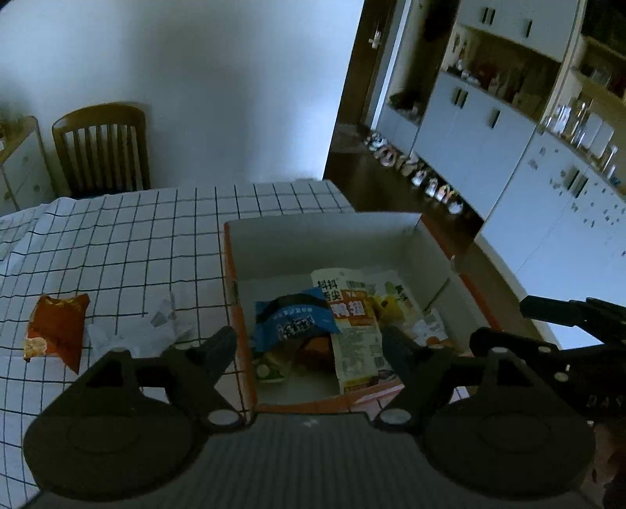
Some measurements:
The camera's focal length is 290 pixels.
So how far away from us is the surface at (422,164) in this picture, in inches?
It's 91.8 inches away.
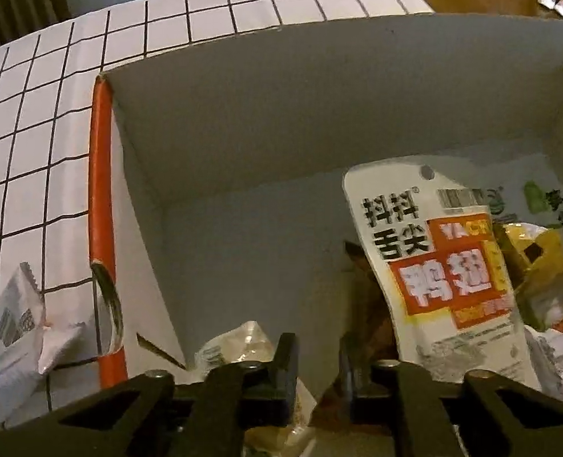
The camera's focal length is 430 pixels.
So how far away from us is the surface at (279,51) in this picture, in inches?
It's 6.8 inches away.
